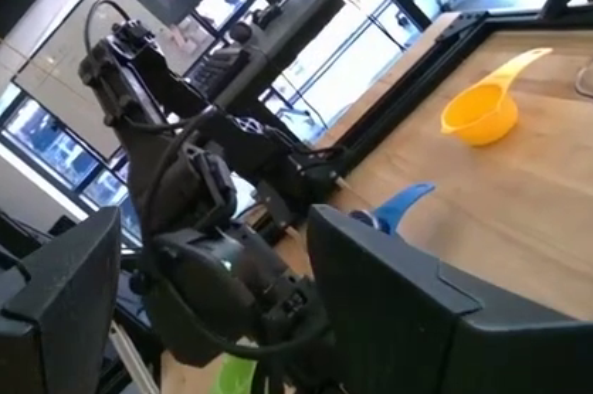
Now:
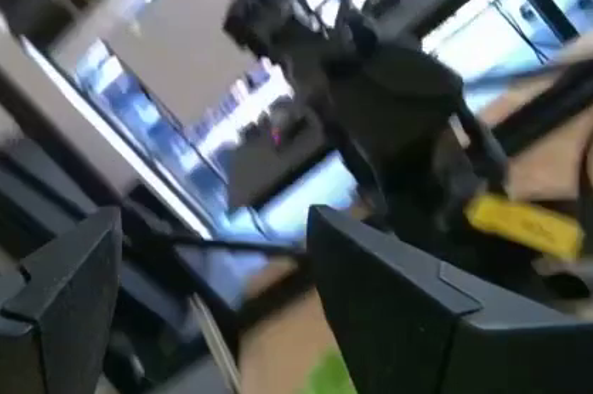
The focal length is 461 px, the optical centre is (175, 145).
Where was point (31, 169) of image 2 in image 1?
out of view
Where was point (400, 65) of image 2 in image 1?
moved
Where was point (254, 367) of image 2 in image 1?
[174, 381]
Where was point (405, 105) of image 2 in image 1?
moved
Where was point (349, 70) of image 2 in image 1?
moved
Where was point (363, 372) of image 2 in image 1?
on the gripper
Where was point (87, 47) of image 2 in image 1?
out of view
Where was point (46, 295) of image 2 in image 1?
on the gripper
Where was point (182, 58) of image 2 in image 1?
hidden
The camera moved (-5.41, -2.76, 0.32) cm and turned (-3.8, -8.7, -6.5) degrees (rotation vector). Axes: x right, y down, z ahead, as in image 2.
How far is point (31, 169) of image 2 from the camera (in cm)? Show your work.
Same point in image 1: out of view, so can't triangulate
Depth ≈ 310.2 cm
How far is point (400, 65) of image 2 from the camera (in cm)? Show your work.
Same point in image 1: it moved, so can't triangulate
Depth ≈ 25.2 cm
